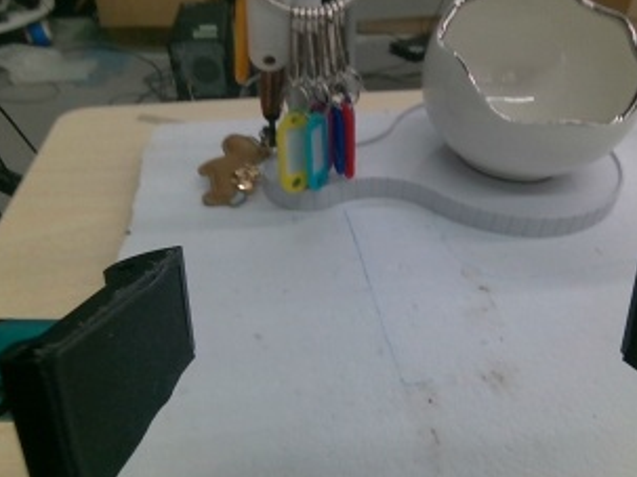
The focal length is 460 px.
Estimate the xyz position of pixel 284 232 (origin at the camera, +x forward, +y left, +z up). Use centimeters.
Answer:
(27.8, 1.9, 0.4)

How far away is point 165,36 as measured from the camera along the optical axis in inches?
89.01

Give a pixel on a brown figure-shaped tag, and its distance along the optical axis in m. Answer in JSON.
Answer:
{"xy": [230, 173], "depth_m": 0.306}

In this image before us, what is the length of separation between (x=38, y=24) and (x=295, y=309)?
265.7cm

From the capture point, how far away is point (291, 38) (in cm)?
24.3

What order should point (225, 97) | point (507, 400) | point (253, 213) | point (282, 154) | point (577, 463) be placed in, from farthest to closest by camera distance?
point (225, 97) → point (253, 213) → point (282, 154) → point (507, 400) → point (577, 463)

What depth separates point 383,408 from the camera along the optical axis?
0.628 feet

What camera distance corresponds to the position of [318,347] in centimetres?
21.6

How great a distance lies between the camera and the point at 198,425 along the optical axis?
190 millimetres

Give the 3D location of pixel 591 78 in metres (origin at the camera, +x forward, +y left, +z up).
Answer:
(0.290, -0.184, 0.108)

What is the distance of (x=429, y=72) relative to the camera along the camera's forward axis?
27.9 cm

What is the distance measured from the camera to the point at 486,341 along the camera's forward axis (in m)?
0.215

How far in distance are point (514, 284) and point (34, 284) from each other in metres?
0.271

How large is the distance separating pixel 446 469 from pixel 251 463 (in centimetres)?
7.5

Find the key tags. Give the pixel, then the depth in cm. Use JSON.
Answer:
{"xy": [318, 148], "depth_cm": 26.6}

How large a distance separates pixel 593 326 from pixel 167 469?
0.206m

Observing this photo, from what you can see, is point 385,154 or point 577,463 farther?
point 385,154

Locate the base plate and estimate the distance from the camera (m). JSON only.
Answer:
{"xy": [505, 206], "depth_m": 0.274}

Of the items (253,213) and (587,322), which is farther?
(253,213)

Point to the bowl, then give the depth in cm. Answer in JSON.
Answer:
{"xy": [535, 89], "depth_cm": 32.0}

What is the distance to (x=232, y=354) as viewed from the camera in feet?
0.705
